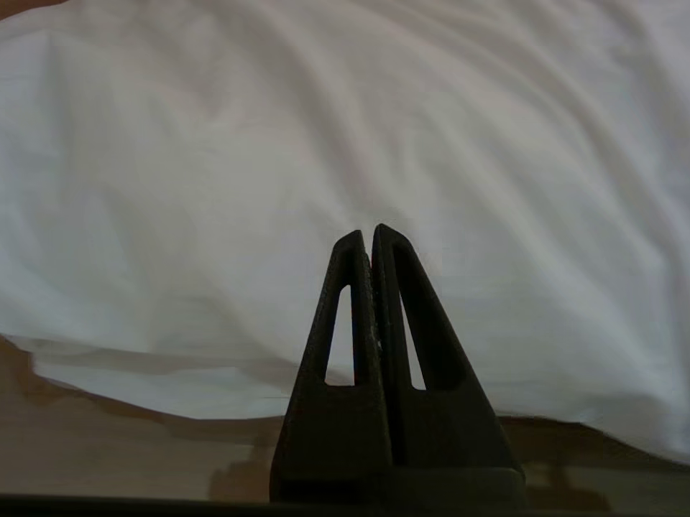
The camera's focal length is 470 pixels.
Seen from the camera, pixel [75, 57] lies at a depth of 45.0 centimeters.
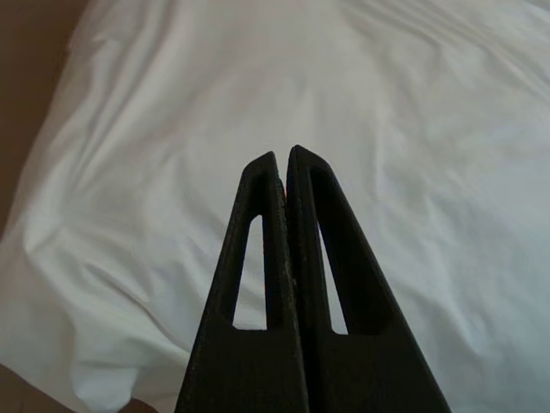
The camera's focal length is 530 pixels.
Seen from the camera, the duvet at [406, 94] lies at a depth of 78.9 centimeters.
